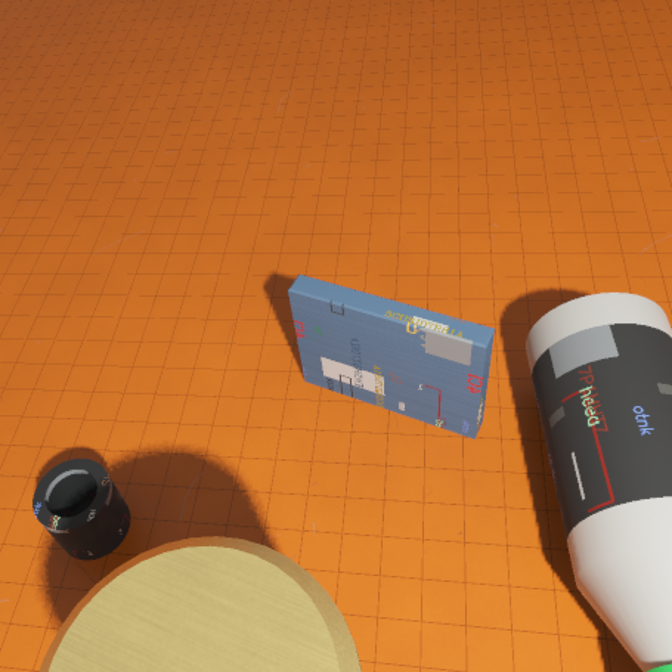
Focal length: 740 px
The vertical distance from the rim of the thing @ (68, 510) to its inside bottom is 2.4 cm.
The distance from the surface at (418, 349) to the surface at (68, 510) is 15.4 cm.
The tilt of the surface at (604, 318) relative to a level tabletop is 8°.
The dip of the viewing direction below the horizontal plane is 50°.
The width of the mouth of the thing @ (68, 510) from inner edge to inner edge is 2.0 cm.
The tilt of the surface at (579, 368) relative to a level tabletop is 36°.
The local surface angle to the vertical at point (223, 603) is 90°.
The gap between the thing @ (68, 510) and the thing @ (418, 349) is 9.3 cm.
